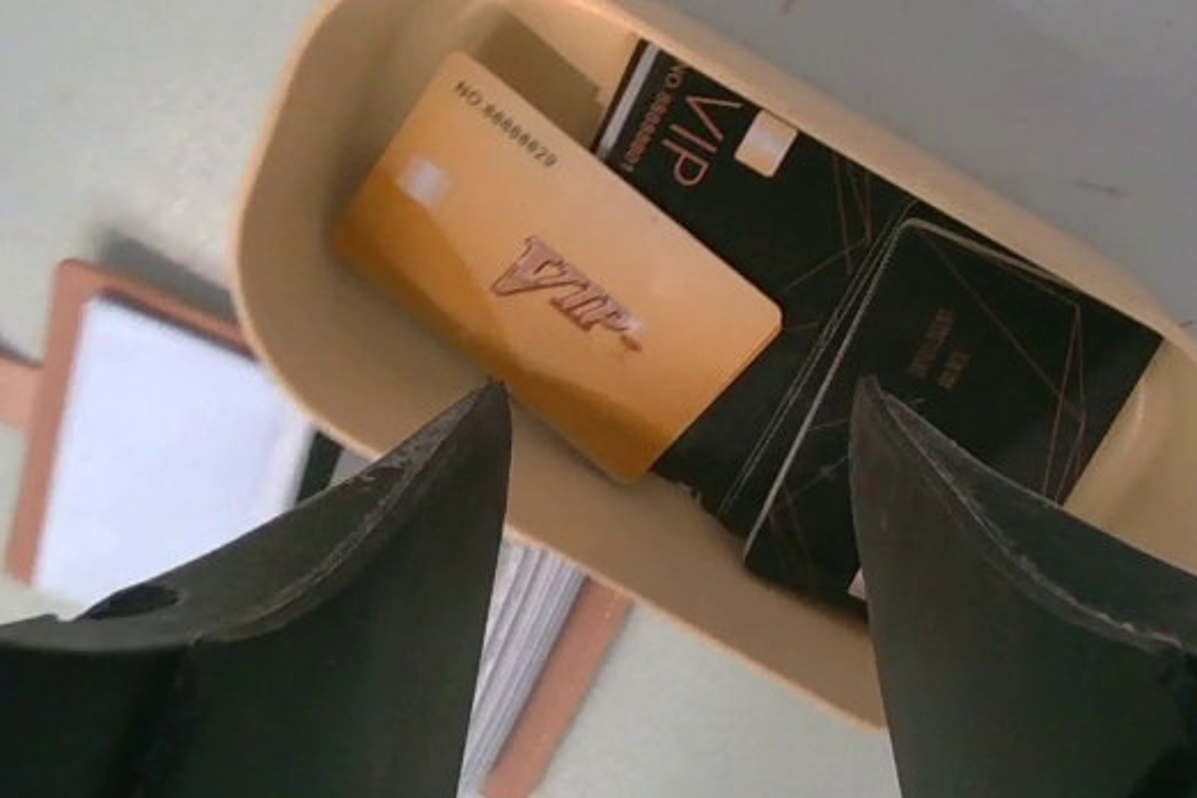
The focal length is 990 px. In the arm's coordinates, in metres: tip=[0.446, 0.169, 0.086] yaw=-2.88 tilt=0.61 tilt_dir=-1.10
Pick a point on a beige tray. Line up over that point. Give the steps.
Beige tray: pixel (372, 374)
Going straight down, the gripper lands at: (717, 297)
Gap right in the picture ≈ -0.072 m
Gap up in the picture ≈ -0.017 m
Picture right, in the arm's axes = (cos(yaw), sin(yaw)) = (cos(-2.88), sin(-2.88)) = (-0.966, -0.259)
Picture up, in the arm's axes = (-sin(yaw), cos(yaw)) = (0.259, -0.966)
Move = gap right * picture right + gap up * picture up = -0.072 * (-0.966, -0.259) + (-0.017) * (0.259, -0.966) = (0.065, 0.035) m
Target = tip + move = (0.446, 0.169) + (0.065, 0.035) = (0.511, 0.204) m
Length of the move = sqrt(0.065^2 + 0.035^2) = 0.074 m
Lined up before the move (within 0.02 m)? 0.074 >= 0.02, so no
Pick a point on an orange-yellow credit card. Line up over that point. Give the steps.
Orange-yellow credit card: pixel (498, 230)
Going straight down, the gripper lands at: (717, 297)
Gap right in the picture ≈ -0.046 m
Gap up in the picture ≈ 0.012 m
Picture right, in the arm's axes = (cos(yaw), sin(yaw)) = (cos(-2.88), sin(-2.88)) = (-0.966, -0.259)
Picture up, in the arm's axes = (-sin(yaw), cos(yaw)) = (0.259, -0.966)
Move = gap right * picture right + gap up * picture up = -0.046 * (-0.966, -0.259) + 0.012 * (0.259, -0.966) = (0.048, 0.000) m
Target = tip + move = (0.446, 0.169) + (0.048, 0.000) = (0.494, 0.169) m
Length of the move = sqrt(0.048^2 + 0.000^2) = 0.048 m
Lined up before the move (within 0.02 m)? 0.048 >= 0.02, so no
